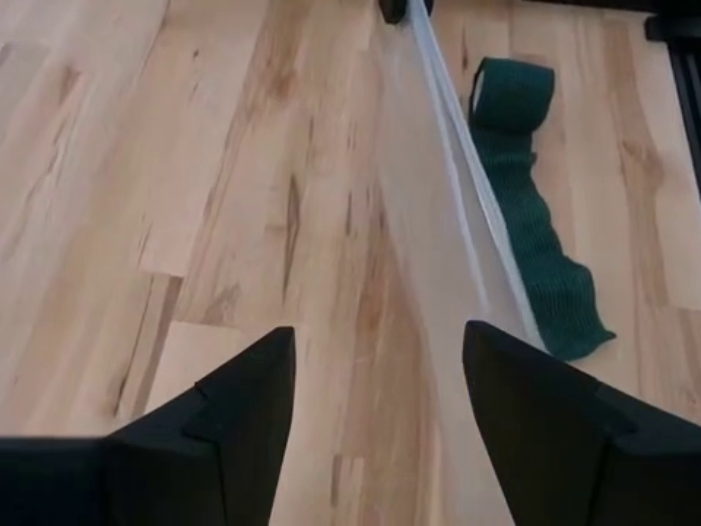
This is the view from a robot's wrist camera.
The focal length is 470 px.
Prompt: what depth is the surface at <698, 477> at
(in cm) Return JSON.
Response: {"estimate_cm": 4.7}

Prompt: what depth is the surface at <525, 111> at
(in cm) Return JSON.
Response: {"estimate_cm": 35.3}

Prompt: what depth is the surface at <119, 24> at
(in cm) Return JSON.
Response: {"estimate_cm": 41.8}

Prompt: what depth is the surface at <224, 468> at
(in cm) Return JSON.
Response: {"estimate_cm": 5.7}

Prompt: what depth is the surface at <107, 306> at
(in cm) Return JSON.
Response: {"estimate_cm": 30.6}

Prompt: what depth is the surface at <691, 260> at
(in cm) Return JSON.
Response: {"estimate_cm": 33.6}

